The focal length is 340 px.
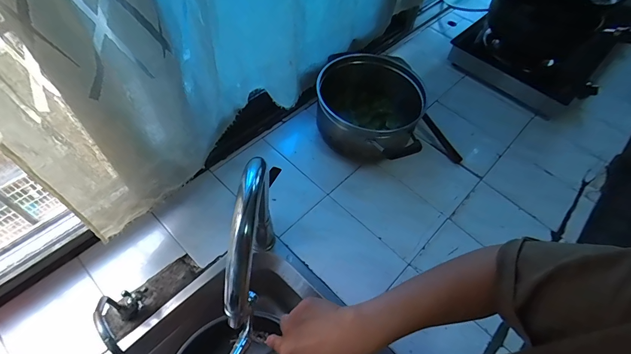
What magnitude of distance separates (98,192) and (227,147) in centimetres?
31.8

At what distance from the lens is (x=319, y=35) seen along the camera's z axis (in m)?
0.766

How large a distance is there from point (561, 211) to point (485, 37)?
21.81 inches

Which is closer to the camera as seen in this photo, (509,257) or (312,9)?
(509,257)

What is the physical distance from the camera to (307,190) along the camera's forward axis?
0.756 m

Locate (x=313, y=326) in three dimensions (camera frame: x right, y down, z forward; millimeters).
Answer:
(-3, 172, 387)

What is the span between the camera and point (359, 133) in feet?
2.268

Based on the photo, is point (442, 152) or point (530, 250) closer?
point (530, 250)

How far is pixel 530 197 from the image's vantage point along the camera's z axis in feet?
2.591

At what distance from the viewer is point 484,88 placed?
0.968 m

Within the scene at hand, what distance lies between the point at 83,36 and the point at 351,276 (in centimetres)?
55.8

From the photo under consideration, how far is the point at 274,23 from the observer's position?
0.614m

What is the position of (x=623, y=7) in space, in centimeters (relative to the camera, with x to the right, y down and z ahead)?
(95.6, -52.7, 104.3)

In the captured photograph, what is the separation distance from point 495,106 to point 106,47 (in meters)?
0.939

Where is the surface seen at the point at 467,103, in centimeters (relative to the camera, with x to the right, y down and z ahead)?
(43.2, -21.0, 95.7)

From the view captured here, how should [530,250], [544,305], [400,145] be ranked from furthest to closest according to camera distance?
[400,145]
[530,250]
[544,305]

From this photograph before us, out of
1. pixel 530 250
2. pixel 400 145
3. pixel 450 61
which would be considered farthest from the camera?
pixel 450 61

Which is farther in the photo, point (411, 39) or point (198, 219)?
point (411, 39)

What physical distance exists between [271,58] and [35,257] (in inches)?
21.25

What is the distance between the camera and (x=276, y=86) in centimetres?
70.8

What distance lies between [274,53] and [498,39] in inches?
27.95

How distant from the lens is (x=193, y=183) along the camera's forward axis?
73.8 centimetres

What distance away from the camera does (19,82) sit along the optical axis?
1.213 feet
